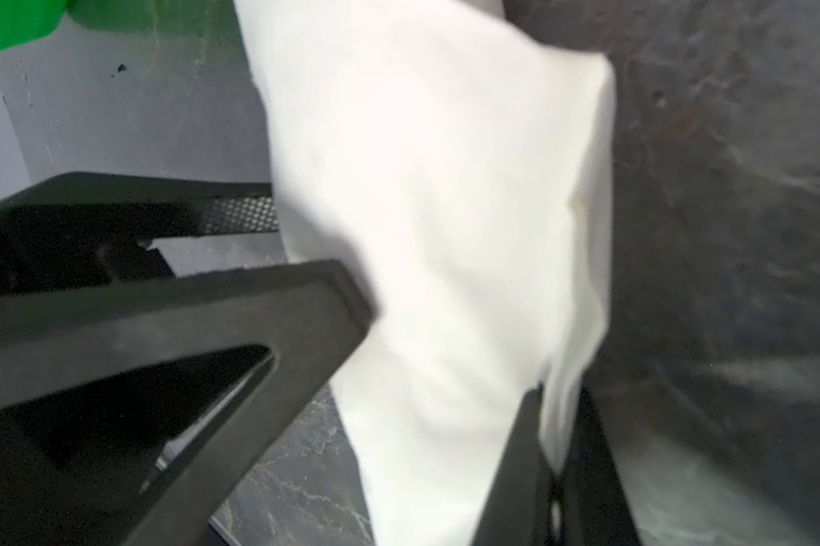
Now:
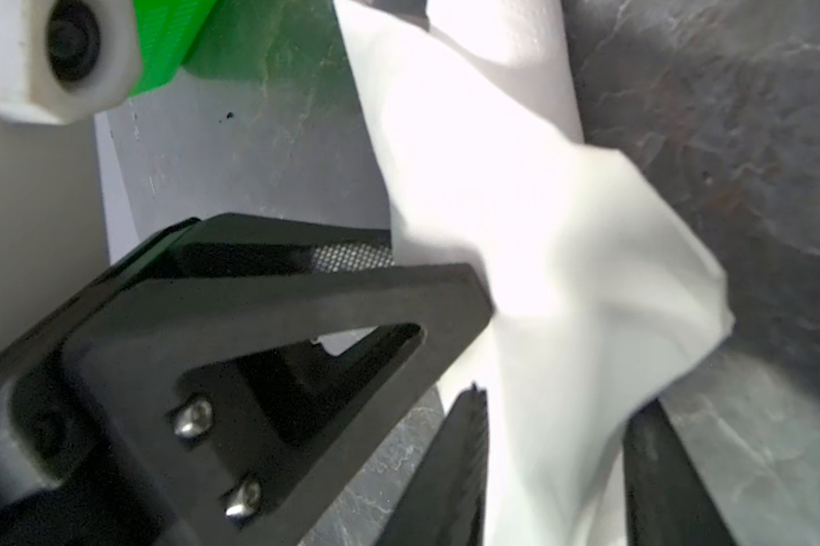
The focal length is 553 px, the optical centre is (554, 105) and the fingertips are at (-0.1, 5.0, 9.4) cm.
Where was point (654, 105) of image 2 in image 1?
[595, 12]
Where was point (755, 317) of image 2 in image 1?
[716, 266]
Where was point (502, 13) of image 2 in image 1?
out of view
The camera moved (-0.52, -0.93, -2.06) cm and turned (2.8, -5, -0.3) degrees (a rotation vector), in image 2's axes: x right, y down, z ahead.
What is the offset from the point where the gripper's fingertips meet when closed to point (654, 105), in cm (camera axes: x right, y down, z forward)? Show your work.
Match in image 1: (595, 12)
Lens distortion: small
With the camera's turn undone = (595, 12) rotated by (-2.8, 5, 0.3) degrees = (644, 39)
Shift in y = 39 - 105 = -66 px
Pixels from centre = 39 - 105 = -66 px
Depth = (focal length * move down - pixels from centre * move ahead) / shift = (553 * (-0.93) - (-66) * (-2.06)) / (-66) = (-514.29 - 135.96) / (-66) = -650.25 / (-66) = 9.9 cm
Right of the camera = (x - centre x) * depth / focal length = (654 - 554) * 9.9 / 553 = 1.8 cm
Down from the camera = (y - centre y) * depth / focal length = (105 - 105) * 9.9 / 553 = 0.0 cm
From the fingertips = (right, down, depth) - fingertips = (1.8, 0.0, 9.9) - (-0.1, 5.0, 9.4) = (1.9, -5.0, 0.5) cm
Between the fingers? no
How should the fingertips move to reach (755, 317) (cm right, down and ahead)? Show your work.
Match in image 1: (716, 266)
Lens distortion: small
With the camera's turn undone = (716, 266) rotated by (-2.8, 5, 0.3) degrees = (772, 302)
Shift in x = 772 - 755 = 17 px
Pixels from centre = 772 - 554 = 218 px
Depth = (focal length * move right - pixels from centre * move ahead) / shift = (553 * (-0.52) - 218 * (-2.06)) / 17 = (-287.56 - (-449.08)) / 17 = 161.52 / 17 = 9.5 cm
Right of the camera: about 3.4 cm
Down from the camera: about 3.4 cm
From the fingertips = (right, down, depth) - fingertips = (3.4, 3.4, 9.5) - (-0.1, 5.0, 9.4) = (3.5, -1.6, 0.1) cm
Between the fingers? maybe
